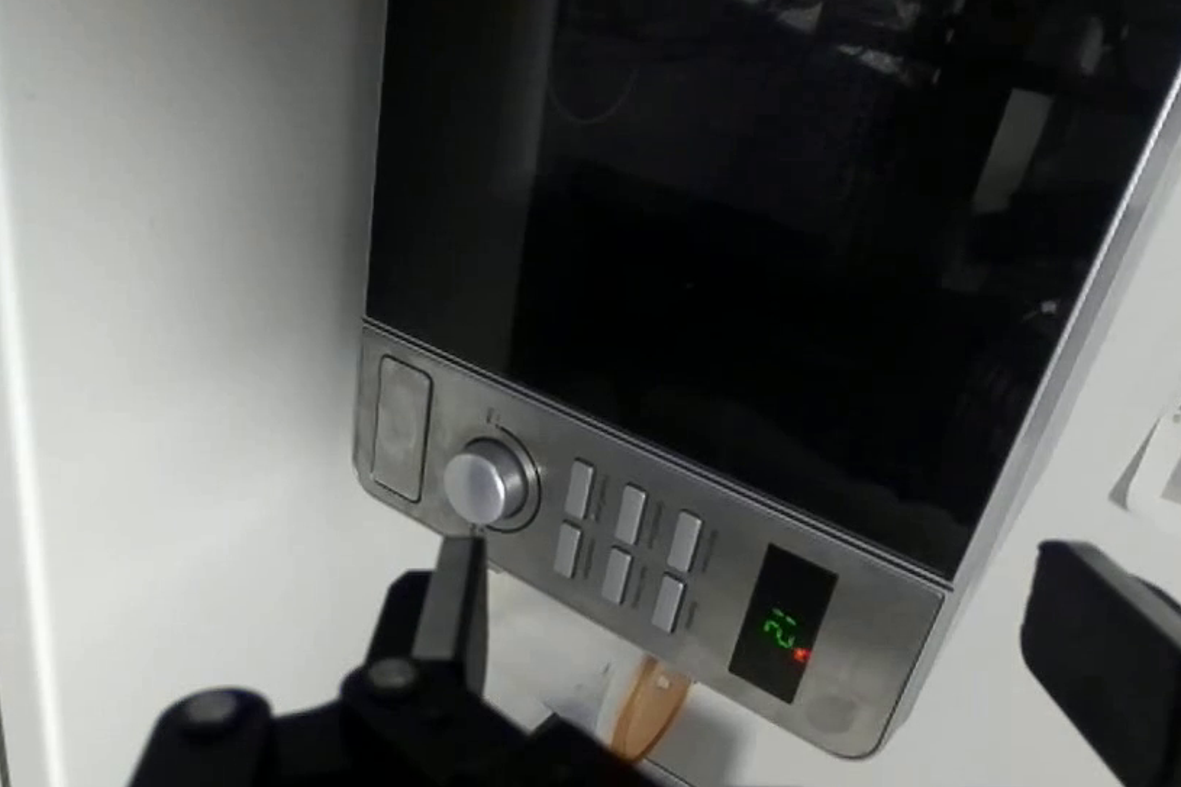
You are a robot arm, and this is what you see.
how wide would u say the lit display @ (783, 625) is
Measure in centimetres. Something like 2.2 centimetres.
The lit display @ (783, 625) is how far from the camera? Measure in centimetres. Its depth is about 32.7 centimetres.
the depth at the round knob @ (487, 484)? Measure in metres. Depth: 0.371 metres.
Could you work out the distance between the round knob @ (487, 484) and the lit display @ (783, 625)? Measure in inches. roughly 4.4 inches
